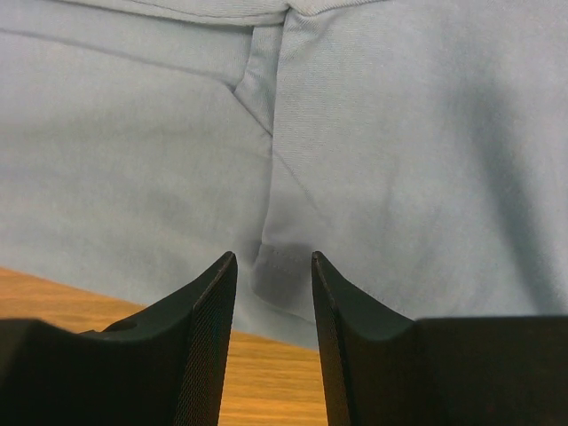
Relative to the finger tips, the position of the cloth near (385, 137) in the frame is higher.
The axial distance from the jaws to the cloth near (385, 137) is 41 millimeters.
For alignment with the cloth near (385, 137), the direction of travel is right.
